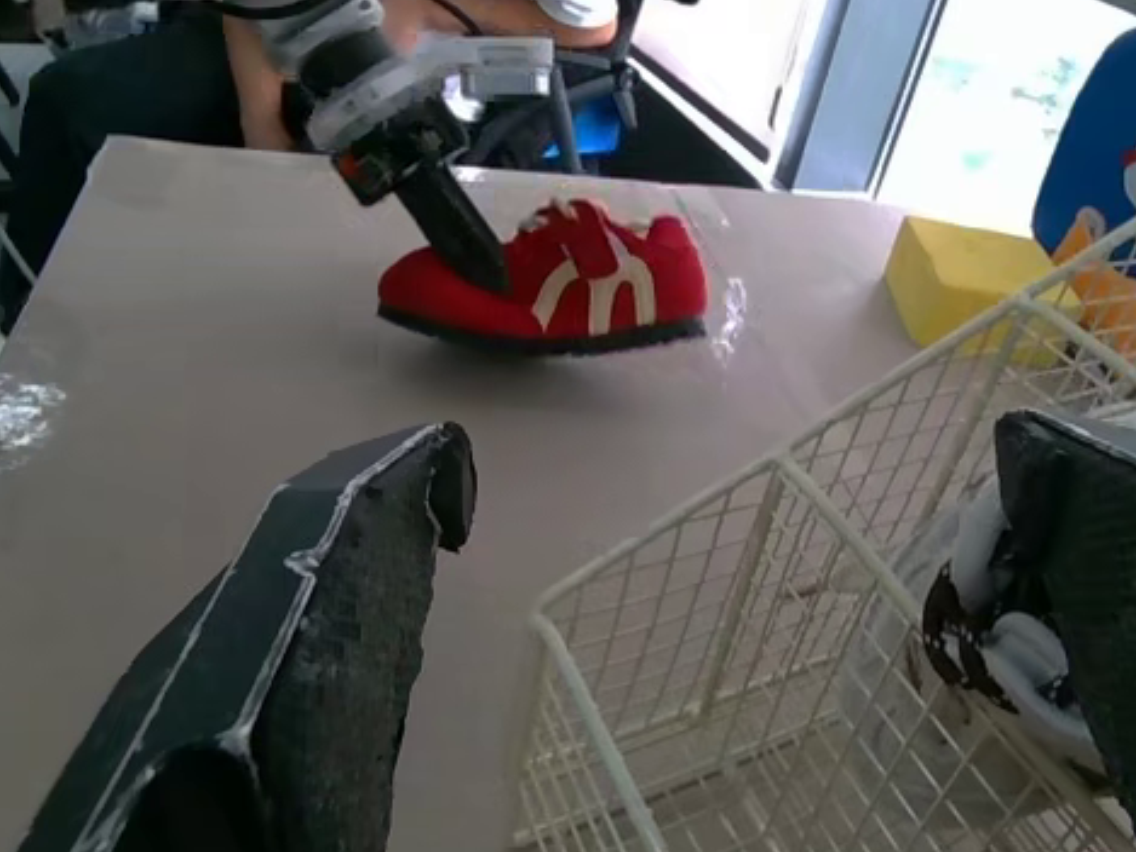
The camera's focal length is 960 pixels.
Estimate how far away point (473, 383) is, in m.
0.483
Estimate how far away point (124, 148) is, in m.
0.614
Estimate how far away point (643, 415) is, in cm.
48.9
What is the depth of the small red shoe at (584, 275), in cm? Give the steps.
Physical span ≈ 15.6 cm
Opposite edges: (380, 284), (702, 271)
Span in pixels = √((702 - 380)² + (284 - 271)²) = 322 px
Distance = focal length · physical span / span in pixels = 960 · 15.6 / 322 = 46.5 cm
